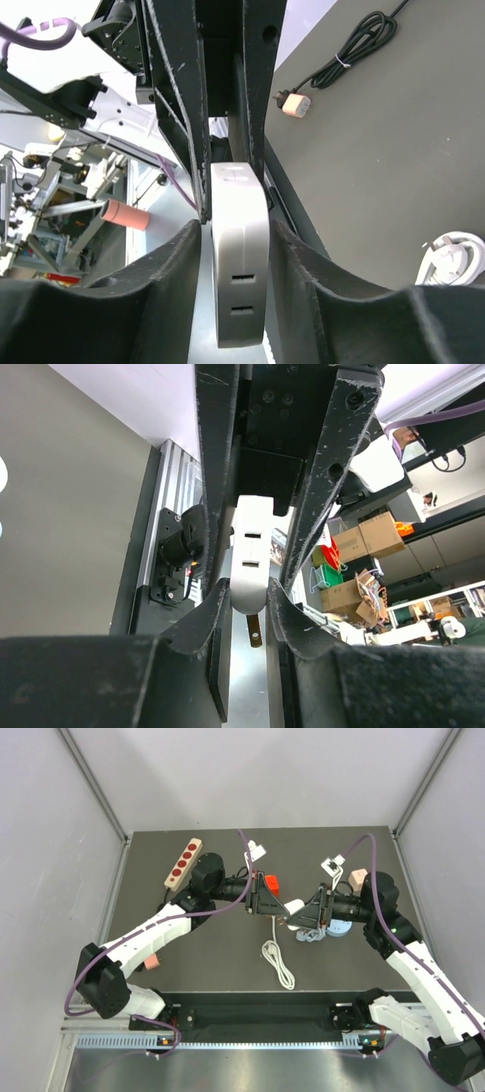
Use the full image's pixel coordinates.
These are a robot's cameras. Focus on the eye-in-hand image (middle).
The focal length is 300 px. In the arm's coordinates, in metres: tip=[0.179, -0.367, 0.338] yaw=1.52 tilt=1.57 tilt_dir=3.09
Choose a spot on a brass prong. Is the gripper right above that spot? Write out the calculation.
Brass prong: at (256, 631)
Going straight down, the gripper lands at: (19, 692)
Gap right in the image ≈ 0.010 m
Gap up in the image ≈ -0.021 m (measured parallel to the ground, though from here the point appears above the landing spot)
Image right, in the arm's axes = (cos(yaw), sin(yaw)) = (cos(1.52), sin(1.52)) = (0.051, 0.999)
Image up, in the arm's axes = (-sin(yaw), cos(yaw)) = (-0.999, 0.051)
Move = gap right × image right + gap up × image up = 0.010 × (0.051, 0.999) + (-0.021) × (-0.999, 0.051) = (0.021, 0.009) m
New position = tip + move = (0.179, -0.367) + (0.021, 0.009) = (0.200, -0.358) m
Distance to move = √(0.021² + 0.009²) = 0.023 m
Lined up (within 0.02 m)? 0.023 ≥ 0.02, so no
